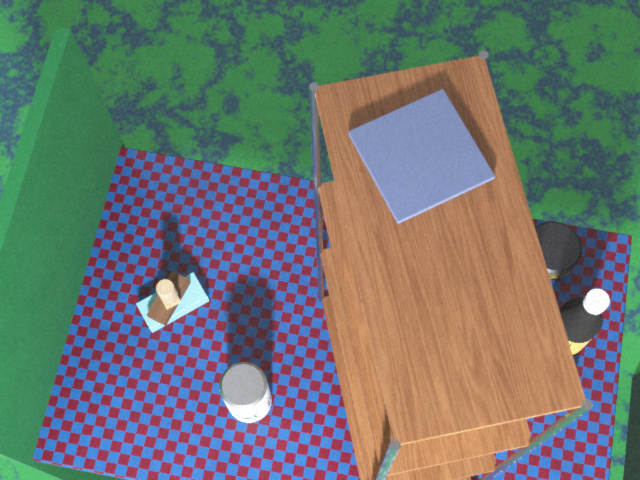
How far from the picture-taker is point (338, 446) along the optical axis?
1461 millimetres

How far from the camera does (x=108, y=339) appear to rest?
4.984 feet

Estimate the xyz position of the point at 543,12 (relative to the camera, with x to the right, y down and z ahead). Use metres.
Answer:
(0.620, -0.631, 2.759)

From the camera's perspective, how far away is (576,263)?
59.74 inches

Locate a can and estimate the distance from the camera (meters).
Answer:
[245, 391], 1.367 meters

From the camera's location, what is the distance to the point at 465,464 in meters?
1.221

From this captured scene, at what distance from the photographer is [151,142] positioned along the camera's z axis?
2.640 meters

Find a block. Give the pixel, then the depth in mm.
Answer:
(158, 305), 1494 mm

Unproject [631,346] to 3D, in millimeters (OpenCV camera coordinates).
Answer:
(765, 262, 2441)

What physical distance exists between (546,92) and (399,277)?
197.2 cm

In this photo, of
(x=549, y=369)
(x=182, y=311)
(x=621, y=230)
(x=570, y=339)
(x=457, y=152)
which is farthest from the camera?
(x=621, y=230)

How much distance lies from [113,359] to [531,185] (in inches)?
55.85

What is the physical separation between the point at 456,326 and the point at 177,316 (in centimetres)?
77.9

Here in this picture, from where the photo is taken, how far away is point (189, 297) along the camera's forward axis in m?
1.514

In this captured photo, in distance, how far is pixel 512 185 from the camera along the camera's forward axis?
85.6cm

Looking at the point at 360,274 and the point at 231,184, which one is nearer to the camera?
the point at 360,274

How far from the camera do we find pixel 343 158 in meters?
0.866

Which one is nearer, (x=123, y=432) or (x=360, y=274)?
(x=360, y=274)

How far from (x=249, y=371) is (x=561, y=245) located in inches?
20.49
